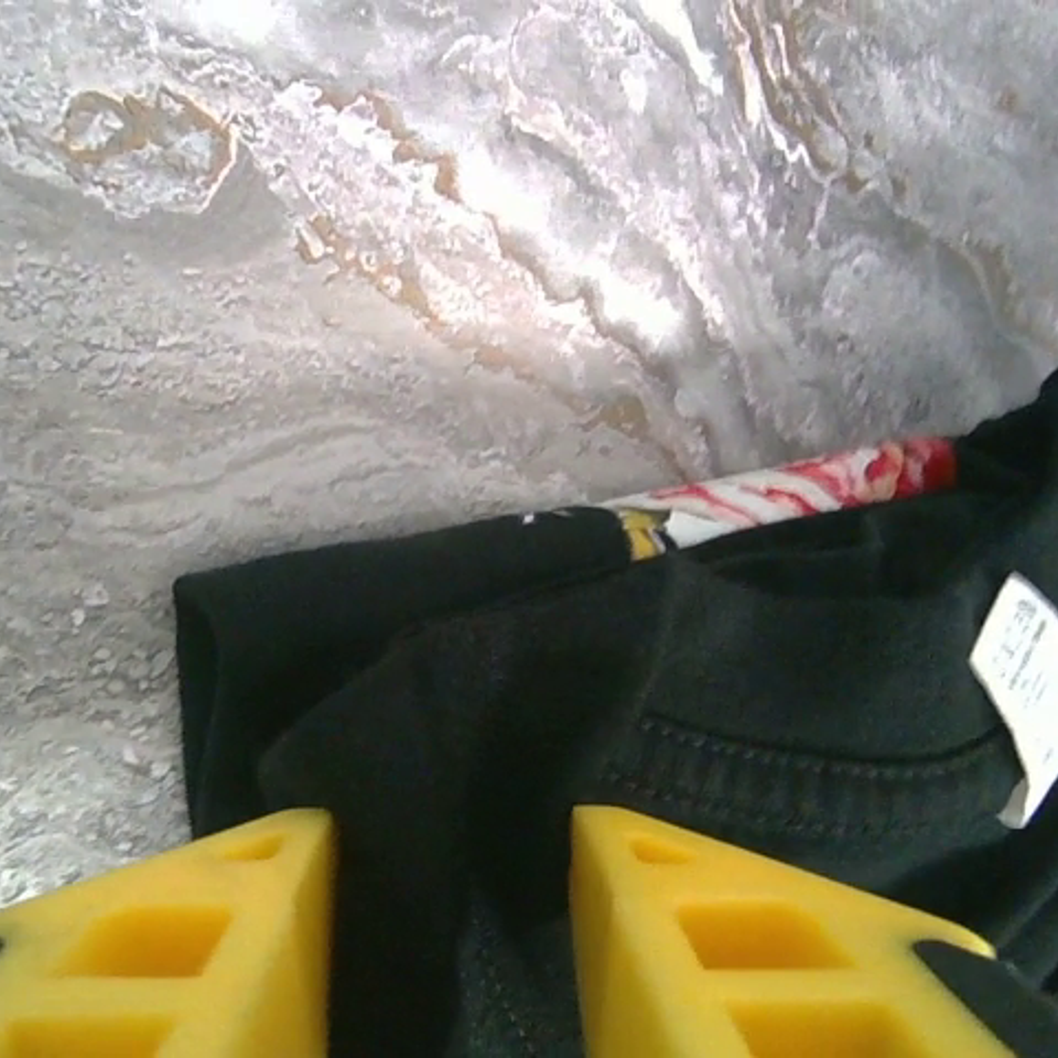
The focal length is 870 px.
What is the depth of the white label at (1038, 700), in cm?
11.8
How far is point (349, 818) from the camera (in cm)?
8.6
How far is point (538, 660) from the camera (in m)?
0.096
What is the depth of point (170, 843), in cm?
11.9
